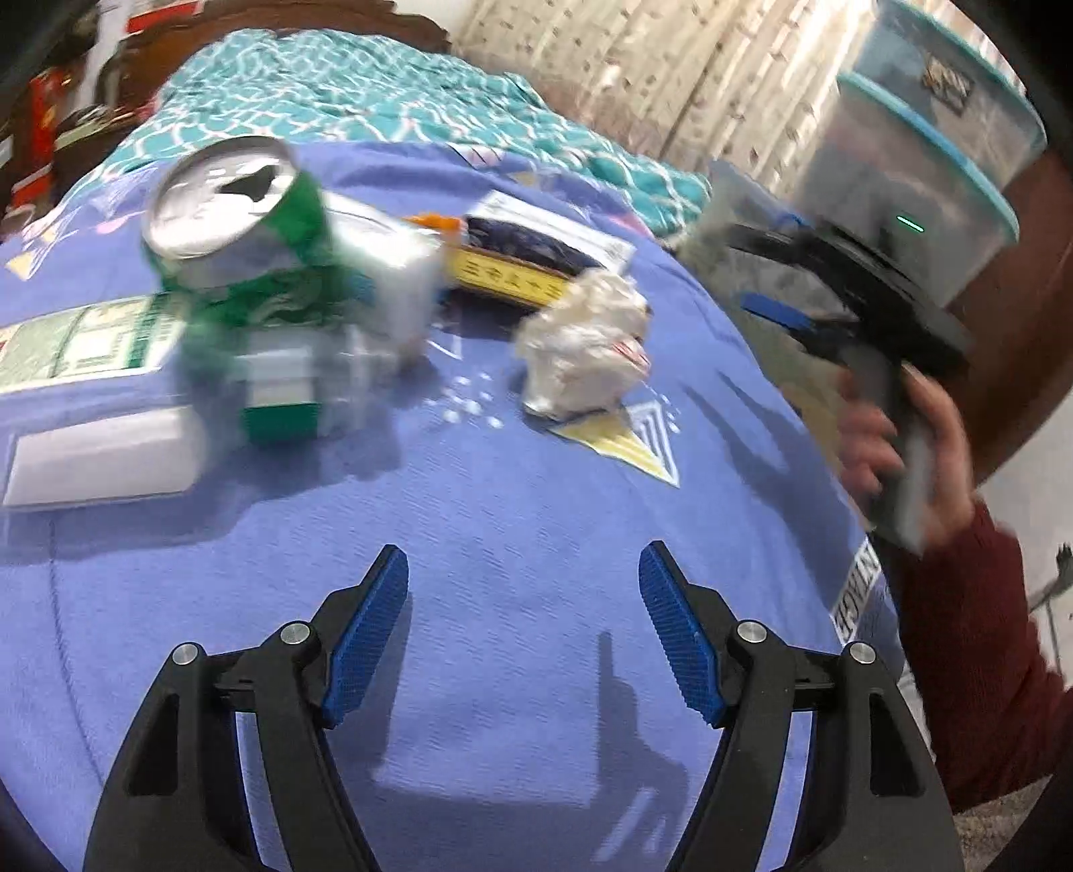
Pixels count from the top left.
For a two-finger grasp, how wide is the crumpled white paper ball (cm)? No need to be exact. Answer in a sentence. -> That'd be about 6 centimeters.
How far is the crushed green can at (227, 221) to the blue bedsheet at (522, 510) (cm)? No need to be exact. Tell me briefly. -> Best guess: 15 centimeters.
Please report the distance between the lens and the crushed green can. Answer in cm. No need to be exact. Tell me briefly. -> Approximately 8 centimeters.
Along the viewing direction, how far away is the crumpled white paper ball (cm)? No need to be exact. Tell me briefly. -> 17 centimeters or so.
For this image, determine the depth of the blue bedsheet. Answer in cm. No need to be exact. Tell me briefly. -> Depth: 17 centimeters.
